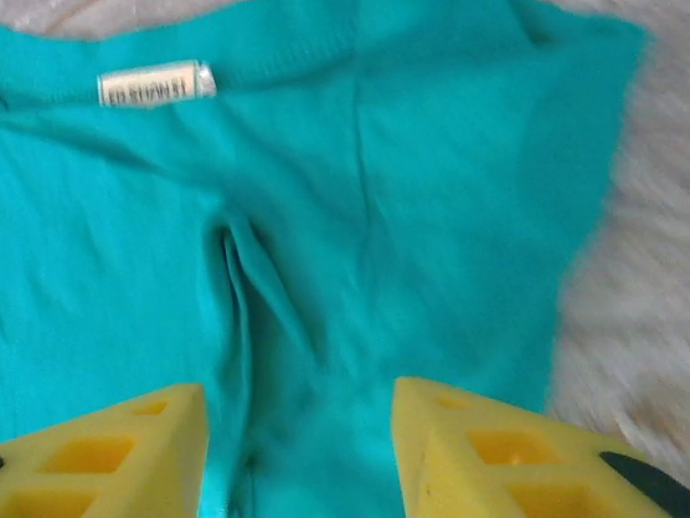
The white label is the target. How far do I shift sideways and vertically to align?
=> Left: 43 mm / up: 46 mm.
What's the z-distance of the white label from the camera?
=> 149 mm.
